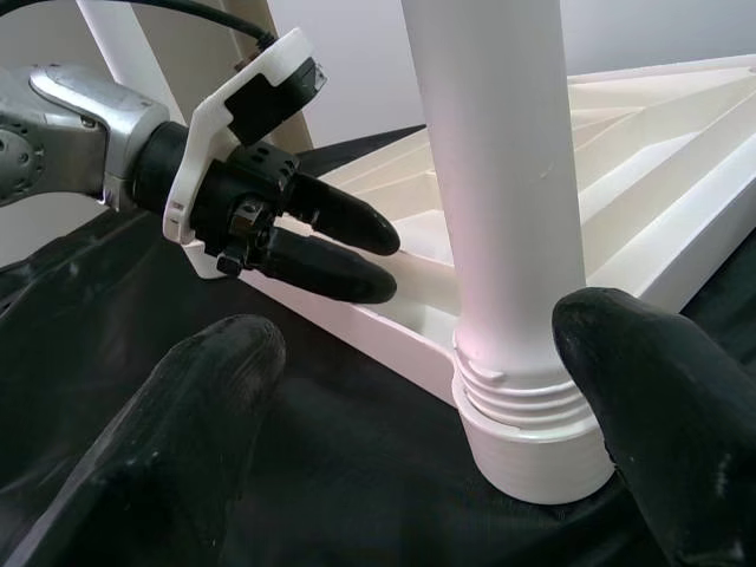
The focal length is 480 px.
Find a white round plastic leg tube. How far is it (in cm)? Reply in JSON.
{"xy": [489, 58], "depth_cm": 11.3}
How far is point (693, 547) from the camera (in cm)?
6.4
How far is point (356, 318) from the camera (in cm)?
25.0
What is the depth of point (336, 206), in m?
0.266
